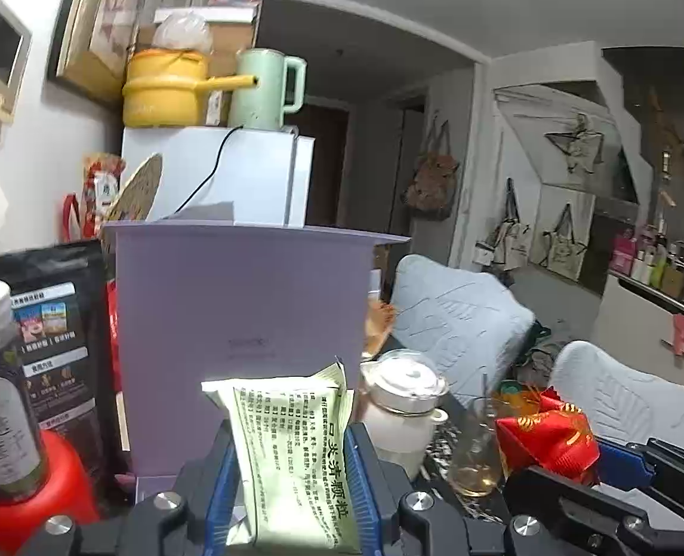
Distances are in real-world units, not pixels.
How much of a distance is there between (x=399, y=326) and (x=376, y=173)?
279.0 centimetres

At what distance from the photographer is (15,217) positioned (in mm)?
405

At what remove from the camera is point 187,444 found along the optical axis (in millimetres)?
283

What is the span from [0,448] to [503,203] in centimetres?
228.8

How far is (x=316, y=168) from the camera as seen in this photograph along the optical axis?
382.0 centimetres

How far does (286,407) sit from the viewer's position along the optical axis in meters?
0.110

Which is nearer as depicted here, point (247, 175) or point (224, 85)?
point (224, 85)

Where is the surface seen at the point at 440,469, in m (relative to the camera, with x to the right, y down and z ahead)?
(0.144, 0.253, 0.440)

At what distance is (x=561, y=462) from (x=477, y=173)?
2.029 meters

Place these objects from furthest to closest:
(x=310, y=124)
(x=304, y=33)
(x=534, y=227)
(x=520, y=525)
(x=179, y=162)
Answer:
(x=310, y=124), (x=534, y=227), (x=304, y=33), (x=179, y=162), (x=520, y=525)

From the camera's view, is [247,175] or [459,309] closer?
[459,309]

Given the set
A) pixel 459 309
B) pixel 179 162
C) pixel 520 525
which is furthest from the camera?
pixel 179 162

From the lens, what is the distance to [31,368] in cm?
19.8

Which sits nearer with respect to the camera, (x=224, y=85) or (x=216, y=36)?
(x=224, y=85)

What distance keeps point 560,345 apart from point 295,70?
74.81 inches

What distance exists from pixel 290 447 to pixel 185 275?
0.673 feet

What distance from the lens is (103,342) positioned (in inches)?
10.24

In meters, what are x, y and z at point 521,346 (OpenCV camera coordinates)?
(0.317, 0.106, 0.577)

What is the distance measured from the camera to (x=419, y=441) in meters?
0.359

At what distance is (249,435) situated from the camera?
9.7 cm

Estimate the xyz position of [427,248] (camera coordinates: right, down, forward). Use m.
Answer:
(0.574, -0.210, 2.425)

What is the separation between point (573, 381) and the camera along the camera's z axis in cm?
45.9

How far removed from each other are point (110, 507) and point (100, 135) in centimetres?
91.4
